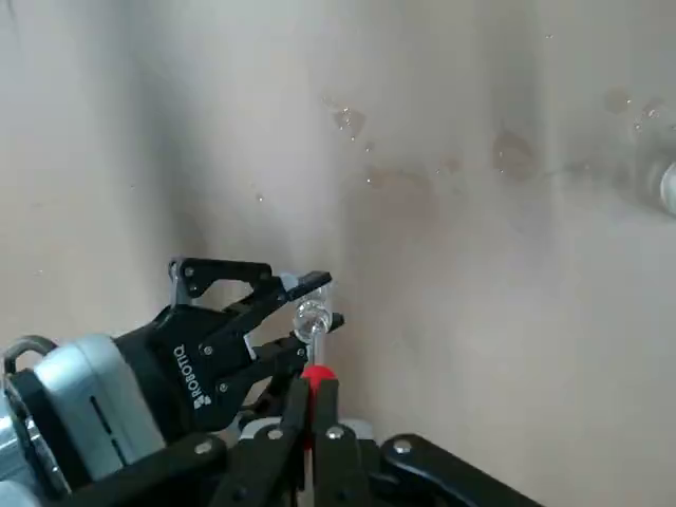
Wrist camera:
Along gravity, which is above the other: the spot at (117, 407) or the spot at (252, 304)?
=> the spot at (117, 407)
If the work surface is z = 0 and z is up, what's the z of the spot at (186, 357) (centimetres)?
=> 21.3 cm
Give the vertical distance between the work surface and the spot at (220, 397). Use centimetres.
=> 20.5 cm
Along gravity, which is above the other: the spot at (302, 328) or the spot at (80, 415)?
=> the spot at (80, 415)
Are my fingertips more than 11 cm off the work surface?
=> yes
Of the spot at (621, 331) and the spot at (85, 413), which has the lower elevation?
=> the spot at (621, 331)
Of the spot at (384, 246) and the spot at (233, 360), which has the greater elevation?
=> the spot at (233, 360)
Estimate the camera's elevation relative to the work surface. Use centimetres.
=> 37.8 cm
